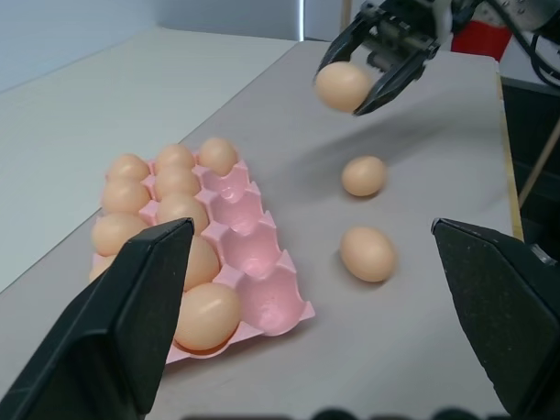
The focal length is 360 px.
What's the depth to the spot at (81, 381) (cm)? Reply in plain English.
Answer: The distance between the lens and the spot at (81, 381) is 5.7 cm.
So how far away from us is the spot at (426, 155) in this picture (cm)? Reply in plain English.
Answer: The camera is separated from the spot at (426, 155) by 41.1 cm.
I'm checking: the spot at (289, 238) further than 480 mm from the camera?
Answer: nope
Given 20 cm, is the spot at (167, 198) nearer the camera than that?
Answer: nope
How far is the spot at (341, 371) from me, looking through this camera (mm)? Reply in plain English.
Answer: Looking through the camera, the spot at (341, 371) is about 223 mm away.
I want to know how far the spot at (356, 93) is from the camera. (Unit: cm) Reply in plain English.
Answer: From the viewpoint of this photo, the spot at (356, 93) is 29.9 cm away.
